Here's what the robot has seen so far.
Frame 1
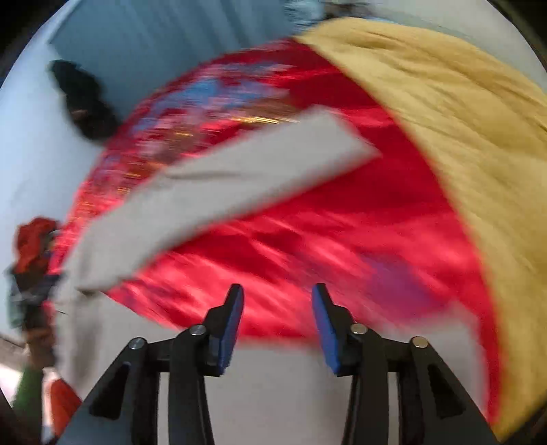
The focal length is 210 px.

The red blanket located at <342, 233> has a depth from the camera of 19.1 cm.
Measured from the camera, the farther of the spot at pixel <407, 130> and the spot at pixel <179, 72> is the spot at pixel <179, 72>.
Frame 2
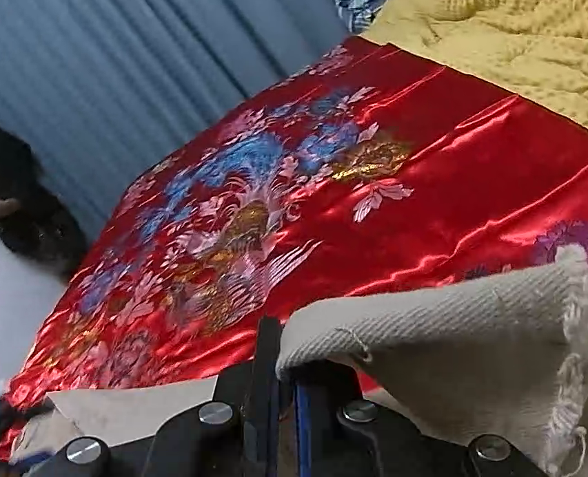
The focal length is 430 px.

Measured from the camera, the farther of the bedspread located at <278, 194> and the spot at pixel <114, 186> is the spot at pixel <114, 186>.
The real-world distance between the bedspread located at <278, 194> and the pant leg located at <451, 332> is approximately 58.4 cm.
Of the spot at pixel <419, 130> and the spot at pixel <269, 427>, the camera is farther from the spot at pixel <419, 130>.
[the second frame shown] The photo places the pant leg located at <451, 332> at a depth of 9.2 cm.
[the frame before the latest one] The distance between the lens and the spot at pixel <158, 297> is 21.9 cm.
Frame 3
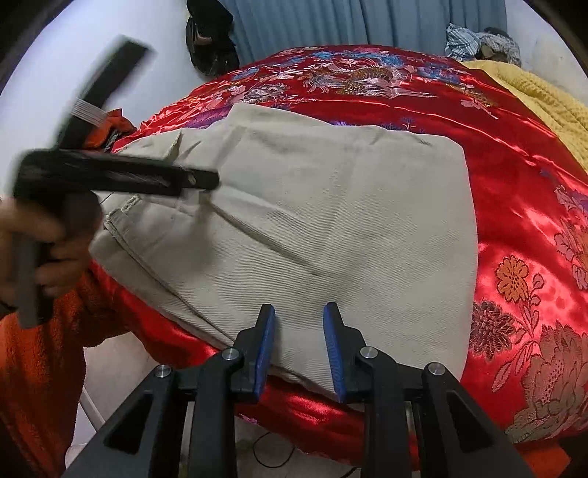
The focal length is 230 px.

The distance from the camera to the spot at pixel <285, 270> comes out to 11.6 cm.
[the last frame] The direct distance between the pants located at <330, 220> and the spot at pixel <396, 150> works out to 8.0 cm.
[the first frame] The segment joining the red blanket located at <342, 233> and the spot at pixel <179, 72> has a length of 235.3 cm.
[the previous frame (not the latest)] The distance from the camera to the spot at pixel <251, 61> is 217.6 cm.
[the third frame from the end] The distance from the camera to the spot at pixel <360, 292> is 15.9 cm.
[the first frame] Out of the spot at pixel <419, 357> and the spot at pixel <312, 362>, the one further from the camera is the spot at pixel <312, 362>.
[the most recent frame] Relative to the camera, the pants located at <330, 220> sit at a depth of 12.6 cm.
